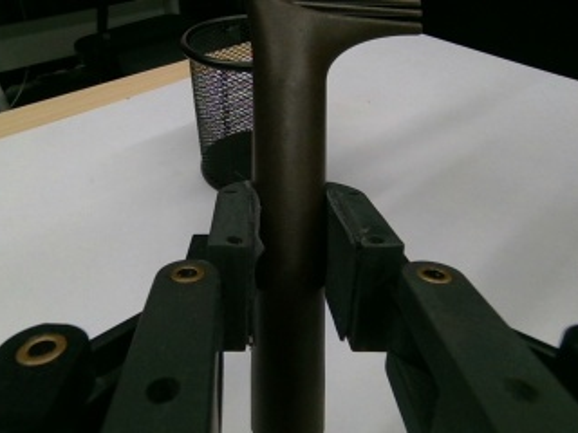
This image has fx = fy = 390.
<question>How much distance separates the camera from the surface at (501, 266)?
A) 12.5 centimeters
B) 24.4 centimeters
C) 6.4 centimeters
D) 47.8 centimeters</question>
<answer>B</answer>
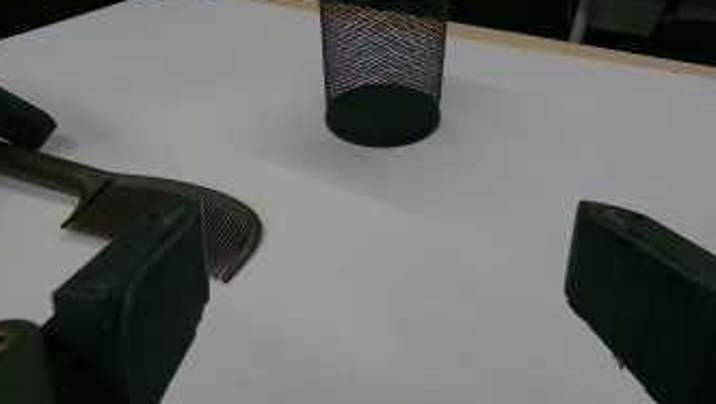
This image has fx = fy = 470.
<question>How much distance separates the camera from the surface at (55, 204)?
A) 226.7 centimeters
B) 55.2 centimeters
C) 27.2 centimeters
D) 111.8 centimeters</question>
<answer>C</answer>
